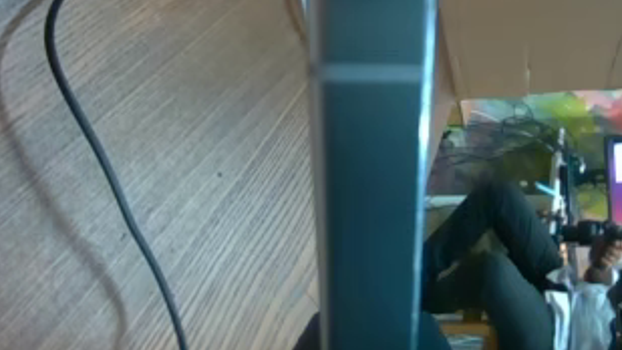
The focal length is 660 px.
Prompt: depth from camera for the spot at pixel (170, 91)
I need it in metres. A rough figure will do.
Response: 0.38 m.

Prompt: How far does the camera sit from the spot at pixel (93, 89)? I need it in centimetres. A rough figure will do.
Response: 33 cm.

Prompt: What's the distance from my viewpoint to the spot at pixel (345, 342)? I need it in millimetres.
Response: 63 mm.

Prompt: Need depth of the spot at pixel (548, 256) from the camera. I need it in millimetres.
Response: 1863 mm.

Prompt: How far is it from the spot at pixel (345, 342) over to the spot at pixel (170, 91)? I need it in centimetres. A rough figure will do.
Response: 33 cm.

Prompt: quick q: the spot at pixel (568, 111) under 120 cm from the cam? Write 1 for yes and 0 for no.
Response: 0

